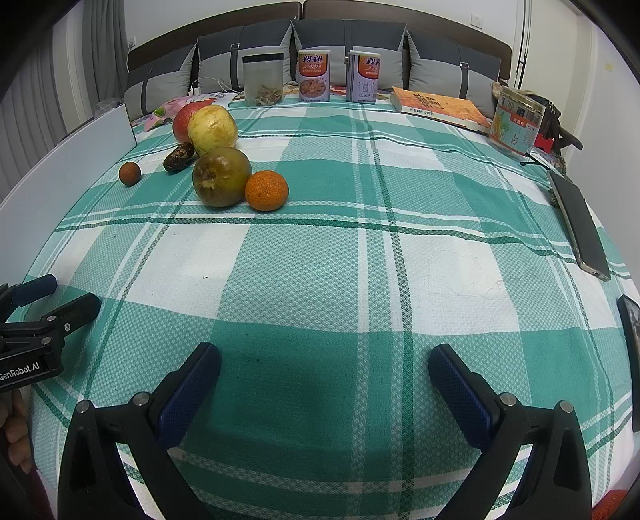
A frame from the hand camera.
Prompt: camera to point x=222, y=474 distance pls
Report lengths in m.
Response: Roughly 0.07 meters.

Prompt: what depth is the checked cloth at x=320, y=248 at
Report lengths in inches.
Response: I'd estimate 6 inches.

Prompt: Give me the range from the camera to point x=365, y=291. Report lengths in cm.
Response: I'd estimate 13 centimeters.

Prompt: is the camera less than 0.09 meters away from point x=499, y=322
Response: no

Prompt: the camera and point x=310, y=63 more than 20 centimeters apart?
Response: yes

